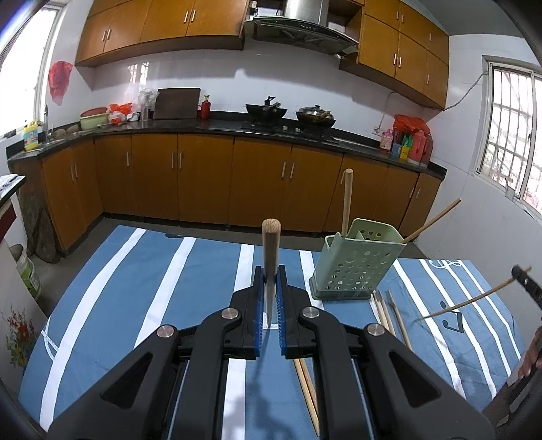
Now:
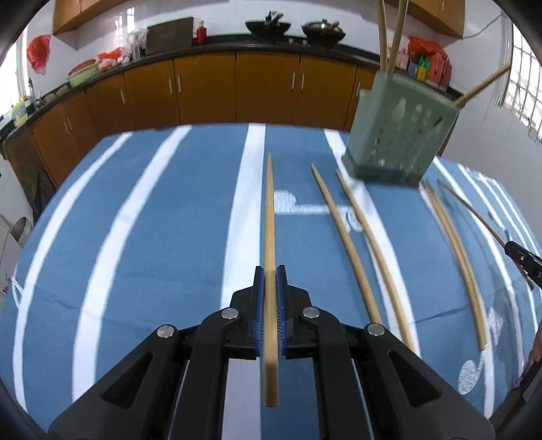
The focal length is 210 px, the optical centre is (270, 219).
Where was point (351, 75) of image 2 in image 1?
[337, 164]
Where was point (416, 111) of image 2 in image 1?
[365, 255]
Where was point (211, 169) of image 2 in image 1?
[213, 288]
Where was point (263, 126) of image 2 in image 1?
[252, 248]
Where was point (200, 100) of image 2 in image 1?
[198, 179]
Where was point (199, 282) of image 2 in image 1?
hidden
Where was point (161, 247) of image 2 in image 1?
hidden
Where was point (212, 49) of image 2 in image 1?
[213, 131]
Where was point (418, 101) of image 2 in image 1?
[367, 249]
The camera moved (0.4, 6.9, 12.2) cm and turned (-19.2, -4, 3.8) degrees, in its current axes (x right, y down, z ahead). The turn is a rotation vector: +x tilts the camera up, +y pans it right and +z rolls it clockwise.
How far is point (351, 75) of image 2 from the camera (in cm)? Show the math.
In image 1: (337, 164)
Lens distortion: too large to triangulate
Depth by eye: about 104.7 cm
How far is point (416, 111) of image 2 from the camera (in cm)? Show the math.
In image 1: (365, 255)
Lens distortion: too large to triangulate
Depth by eye: about 17.5 cm
